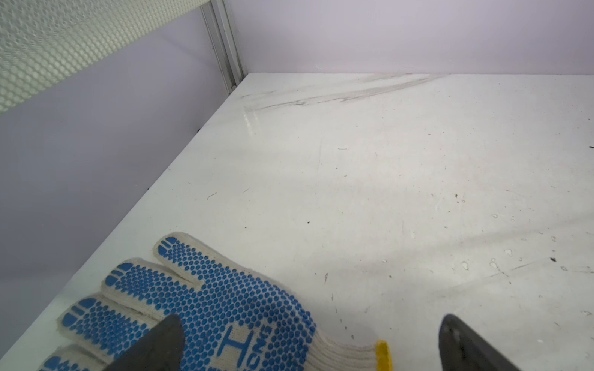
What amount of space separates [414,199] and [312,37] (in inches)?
12.23

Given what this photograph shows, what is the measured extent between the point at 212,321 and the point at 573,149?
0.34 meters

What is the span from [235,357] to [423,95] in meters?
0.33

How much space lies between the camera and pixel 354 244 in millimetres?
193

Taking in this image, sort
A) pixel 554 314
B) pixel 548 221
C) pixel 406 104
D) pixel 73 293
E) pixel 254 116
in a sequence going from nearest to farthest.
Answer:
pixel 554 314 → pixel 548 221 → pixel 73 293 → pixel 406 104 → pixel 254 116

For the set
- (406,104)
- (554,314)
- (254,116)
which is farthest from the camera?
(254,116)

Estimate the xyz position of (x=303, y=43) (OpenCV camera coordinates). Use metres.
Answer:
(0.012, -0.217, 0.414)

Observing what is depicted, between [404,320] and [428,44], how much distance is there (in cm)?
36.1

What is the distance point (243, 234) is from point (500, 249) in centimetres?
19.5

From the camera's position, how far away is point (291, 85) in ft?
1.27

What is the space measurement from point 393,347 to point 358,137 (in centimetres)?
19.5

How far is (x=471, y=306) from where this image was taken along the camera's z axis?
15.0cm

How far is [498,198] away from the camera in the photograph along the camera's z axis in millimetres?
199

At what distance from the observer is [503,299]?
15.0cm

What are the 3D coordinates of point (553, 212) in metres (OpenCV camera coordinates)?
(0.198, 0.020, 0.181)

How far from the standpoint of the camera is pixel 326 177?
24.6 centimetres

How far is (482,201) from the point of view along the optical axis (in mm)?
199

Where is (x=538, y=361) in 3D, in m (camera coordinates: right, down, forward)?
(0.131, 0.089, 0.127)

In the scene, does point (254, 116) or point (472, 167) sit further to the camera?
point (254, 116)

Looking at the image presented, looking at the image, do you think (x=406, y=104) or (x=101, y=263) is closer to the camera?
(x=101, y=263)

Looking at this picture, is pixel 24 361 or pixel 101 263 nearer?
pixel 24 361

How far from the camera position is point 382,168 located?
0.797 ft

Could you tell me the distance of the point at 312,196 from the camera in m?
0.23
